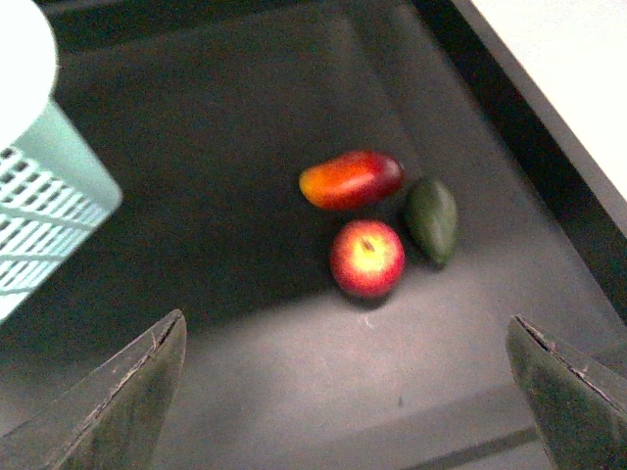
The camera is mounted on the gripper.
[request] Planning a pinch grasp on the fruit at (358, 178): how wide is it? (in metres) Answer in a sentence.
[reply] Edge to edge, the fruit at (358, 178) spans 0.067 metres.
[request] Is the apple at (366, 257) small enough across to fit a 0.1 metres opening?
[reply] yes
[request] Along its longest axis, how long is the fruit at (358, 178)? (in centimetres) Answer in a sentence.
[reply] The actual length of the fruit at (358, 178) is close to 11.9 centimetres.
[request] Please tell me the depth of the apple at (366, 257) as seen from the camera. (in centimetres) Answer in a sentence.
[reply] The apple at (366, 257) sits 38.4 centimetres from the camera.
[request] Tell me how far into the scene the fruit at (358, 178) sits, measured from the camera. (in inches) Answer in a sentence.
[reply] Seen from the camera, the fruit at (358, 178) lies at a depth of 17.7 inches.
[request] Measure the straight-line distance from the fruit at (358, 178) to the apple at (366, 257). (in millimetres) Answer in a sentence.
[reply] A straight line from the fruit at (358, 178) to the apple at (366, 257) would be 110 millimetres long.
